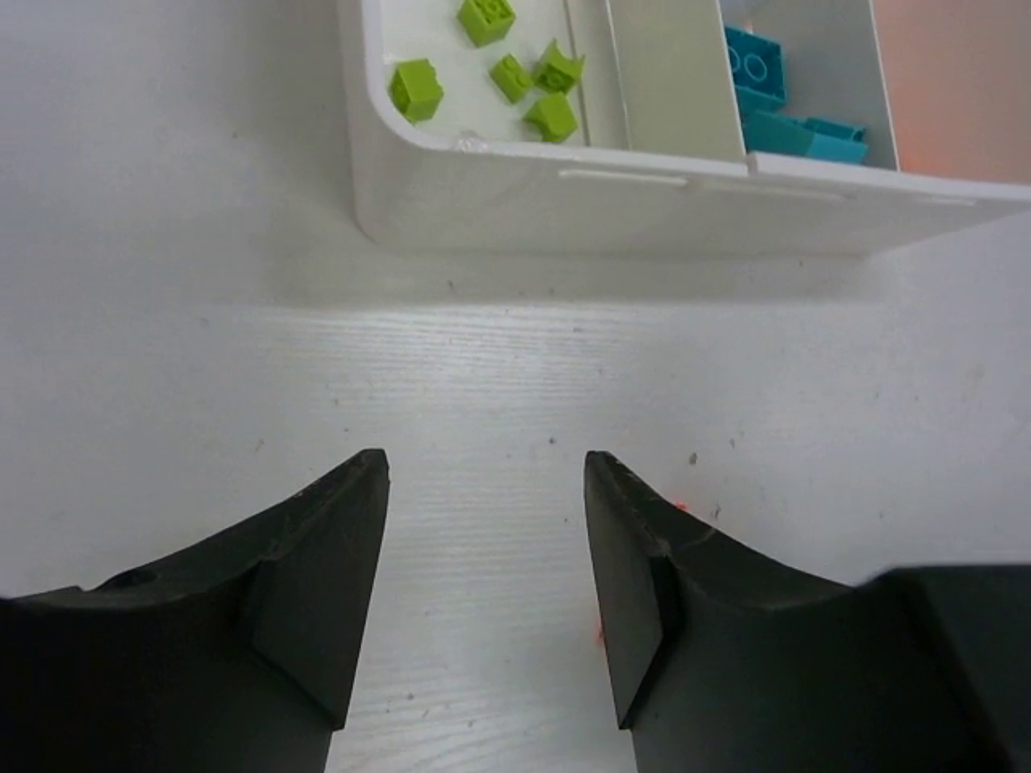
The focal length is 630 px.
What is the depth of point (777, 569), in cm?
7.9
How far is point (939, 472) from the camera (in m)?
0.35
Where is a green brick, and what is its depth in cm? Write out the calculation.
Location: (508, 68)
Edges: (497, 61), (524, 95)
Size in pixels = sqrt((524 - 497)^2 + (95 - 61)^2) = 43 px
Physical size: about 1.7 cm
Distance from the camera = focal length * physical size / size in pixels = 630 * 1.7 / 43 = 24.9 cm
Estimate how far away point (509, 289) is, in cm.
25.6
